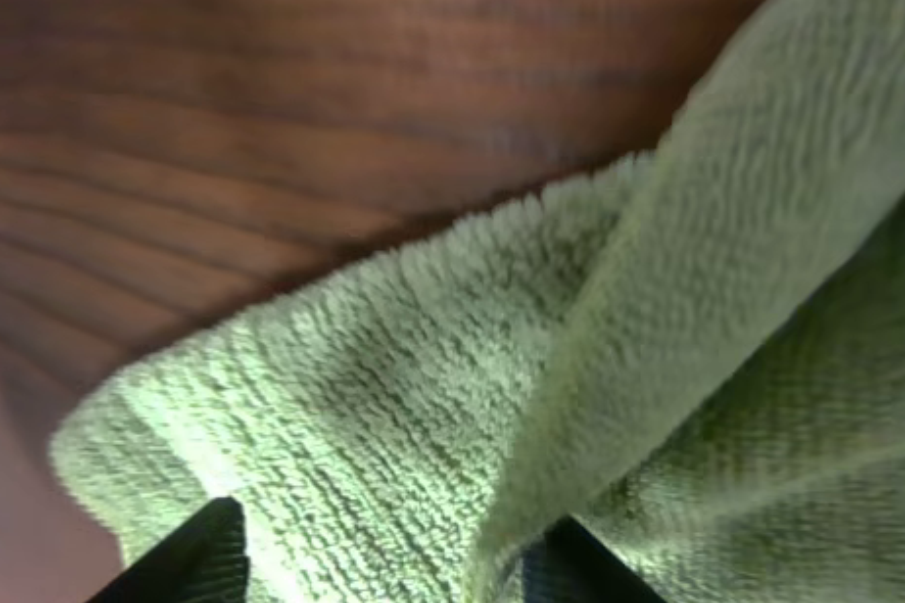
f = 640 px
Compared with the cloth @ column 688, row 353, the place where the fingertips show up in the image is lower.
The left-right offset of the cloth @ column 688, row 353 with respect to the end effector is 3.9 cm to the right.
